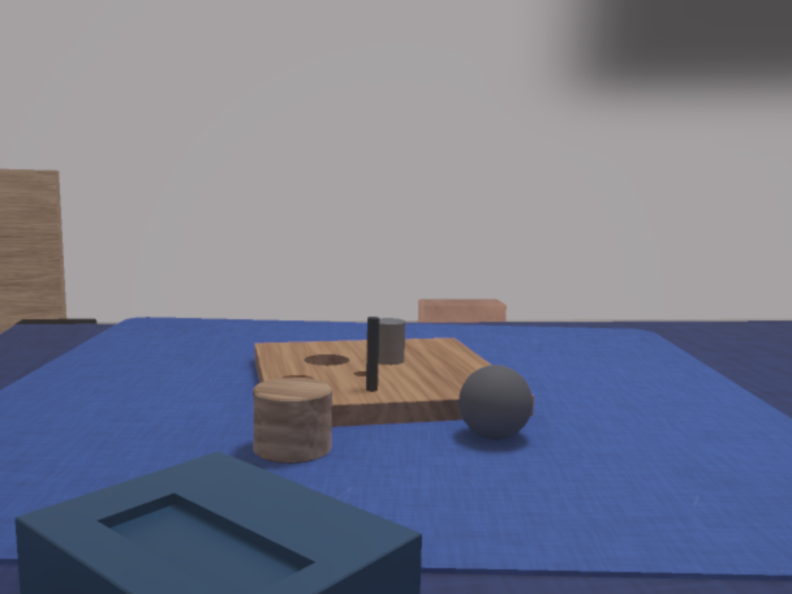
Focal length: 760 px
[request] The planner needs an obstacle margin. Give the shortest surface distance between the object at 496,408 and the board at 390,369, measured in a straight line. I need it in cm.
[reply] roughly 1.1 cm
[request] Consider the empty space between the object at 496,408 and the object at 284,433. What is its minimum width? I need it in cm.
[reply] roughly 7.0 cm
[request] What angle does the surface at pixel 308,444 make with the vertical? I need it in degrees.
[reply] roughly 0 deg
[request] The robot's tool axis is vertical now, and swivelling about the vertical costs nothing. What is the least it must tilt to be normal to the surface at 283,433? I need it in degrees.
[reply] roughly 90 deg
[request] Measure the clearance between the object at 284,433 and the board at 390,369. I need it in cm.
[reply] roughly 1.1 cm
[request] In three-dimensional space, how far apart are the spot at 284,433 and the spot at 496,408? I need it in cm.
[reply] roughly 10.9 cm
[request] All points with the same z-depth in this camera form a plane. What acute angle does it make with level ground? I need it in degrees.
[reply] roughly 80 deg
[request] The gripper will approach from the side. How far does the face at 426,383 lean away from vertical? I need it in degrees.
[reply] roughly 90 deg
